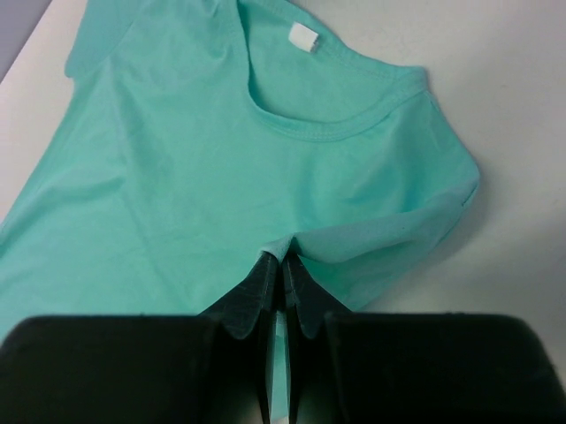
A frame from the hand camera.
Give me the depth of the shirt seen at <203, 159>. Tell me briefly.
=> From the viewpoint of this photo, the shirt seen at <203, 159> is 12.5 in away.
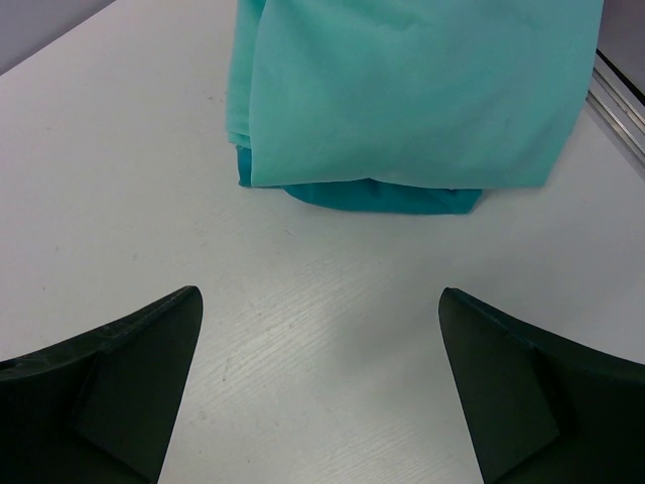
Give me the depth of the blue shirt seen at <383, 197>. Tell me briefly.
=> From the viewpoint of this photo, the blue shirt seen at <383, 197> is 12.5 in away.
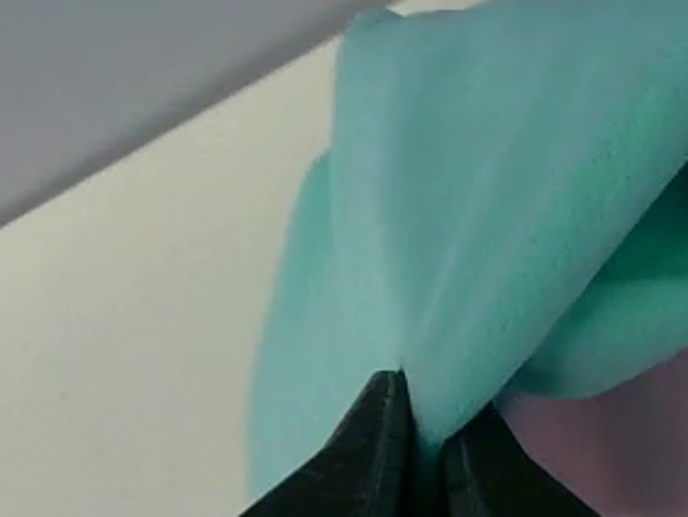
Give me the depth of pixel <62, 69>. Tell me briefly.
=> From the viewpoint of this photo, pixel <62, 69> is 15.3 in away.
